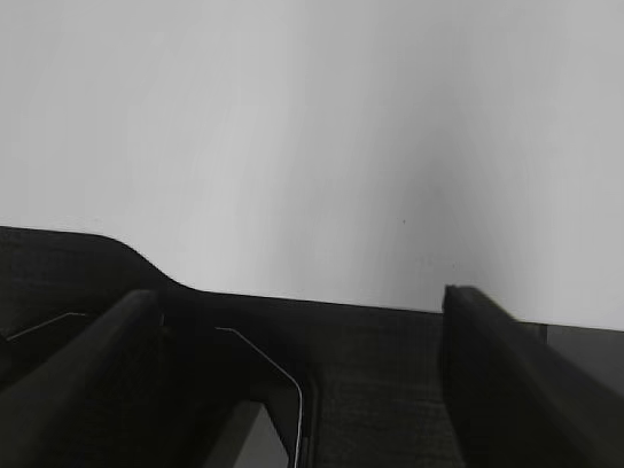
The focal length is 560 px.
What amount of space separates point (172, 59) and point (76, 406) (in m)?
0.255

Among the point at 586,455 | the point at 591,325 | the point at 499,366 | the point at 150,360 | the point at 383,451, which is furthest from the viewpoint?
the point at 383,451

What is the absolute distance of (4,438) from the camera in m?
0.070

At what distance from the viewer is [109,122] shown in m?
0.302

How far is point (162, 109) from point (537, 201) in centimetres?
20.3

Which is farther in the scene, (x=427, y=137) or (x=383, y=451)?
(x=383, y=451)

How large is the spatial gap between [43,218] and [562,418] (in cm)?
28.9

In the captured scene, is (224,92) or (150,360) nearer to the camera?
(150,360)

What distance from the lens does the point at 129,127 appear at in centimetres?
30.1

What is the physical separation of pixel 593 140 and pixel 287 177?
15.8cm

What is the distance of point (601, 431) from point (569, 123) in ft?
0.833

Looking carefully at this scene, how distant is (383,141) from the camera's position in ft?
0.968

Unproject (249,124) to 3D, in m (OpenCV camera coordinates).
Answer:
(-0.033, -0.059, 0.299)

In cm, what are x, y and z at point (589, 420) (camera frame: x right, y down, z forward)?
(3.5, 2.4, 7.4)

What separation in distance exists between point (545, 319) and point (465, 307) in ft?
0.669

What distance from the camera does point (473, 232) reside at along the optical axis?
0.291 meters

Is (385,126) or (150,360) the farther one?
(385,126)

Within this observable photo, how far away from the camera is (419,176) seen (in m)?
0.293

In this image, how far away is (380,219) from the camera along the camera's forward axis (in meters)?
0.294

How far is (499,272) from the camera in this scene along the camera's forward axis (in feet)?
0.950

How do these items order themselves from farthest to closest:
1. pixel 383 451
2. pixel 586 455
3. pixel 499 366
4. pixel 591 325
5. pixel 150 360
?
pixel 383 451 > pixel 591 325 > pixel 150 360 > pixel 499 366 > pixel 586 455

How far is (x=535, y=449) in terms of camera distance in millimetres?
80

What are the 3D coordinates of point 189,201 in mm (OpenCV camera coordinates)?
(-65, -17, 298)
